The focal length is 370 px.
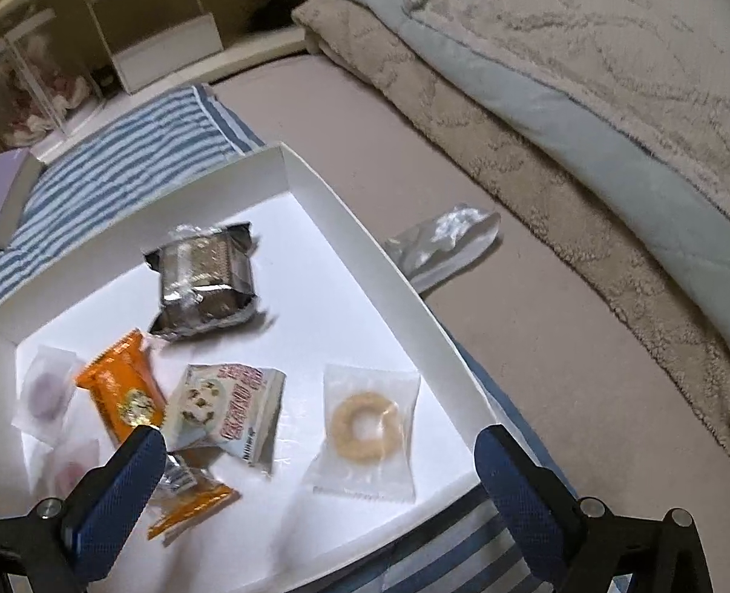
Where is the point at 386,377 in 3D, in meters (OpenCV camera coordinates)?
(0.013, 0.048, 0.218)

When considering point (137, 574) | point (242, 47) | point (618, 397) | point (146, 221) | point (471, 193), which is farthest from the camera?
point (242, 47)

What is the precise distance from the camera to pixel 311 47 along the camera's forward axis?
464 millimetres

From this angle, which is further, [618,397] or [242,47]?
[242,47]

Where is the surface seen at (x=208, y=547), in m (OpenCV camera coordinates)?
(-0.085, 0.142, 0.163)

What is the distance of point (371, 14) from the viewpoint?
13.43 inches

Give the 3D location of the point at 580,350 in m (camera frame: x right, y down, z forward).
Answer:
(0.161, 0.036, 0.242)

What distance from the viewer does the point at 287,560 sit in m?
0.163

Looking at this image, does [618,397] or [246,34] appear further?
[246,34]

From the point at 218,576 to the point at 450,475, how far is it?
5.71 inches

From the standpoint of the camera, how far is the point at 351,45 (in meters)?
0.371

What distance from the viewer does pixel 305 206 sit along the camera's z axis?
11.09 inches

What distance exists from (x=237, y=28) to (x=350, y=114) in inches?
15.62

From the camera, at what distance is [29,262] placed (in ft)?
0.886

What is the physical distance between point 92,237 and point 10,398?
15.6 cm

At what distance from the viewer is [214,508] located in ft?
0.572

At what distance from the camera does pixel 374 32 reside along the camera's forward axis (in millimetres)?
343

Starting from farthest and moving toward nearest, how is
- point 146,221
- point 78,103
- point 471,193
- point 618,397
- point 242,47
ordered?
point 242,47
point 78,103
point 471,193
point 146,221
point 618,397

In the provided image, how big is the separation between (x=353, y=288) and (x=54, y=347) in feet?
0.813

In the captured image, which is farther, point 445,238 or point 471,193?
point 471,193

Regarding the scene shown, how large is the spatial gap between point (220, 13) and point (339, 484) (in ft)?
2.520

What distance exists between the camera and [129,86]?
1.366 ft

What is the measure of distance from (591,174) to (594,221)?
0.125 ft
